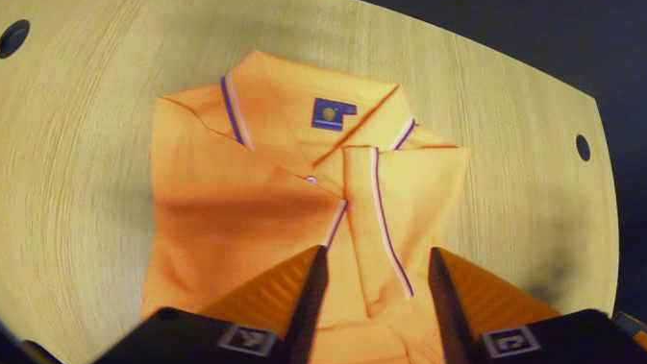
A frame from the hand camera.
Along the camera's viewing axis, the orange polo shirt at (225, 227) is 23.1 cm out.
Between the spot at pixel (342, 51) and the spot at pixel (635, 205), the object deeper in the scene is the spot at pixel (635, 205).
The spot at pixel (356, 117) sits 27.8 cm from the camera.
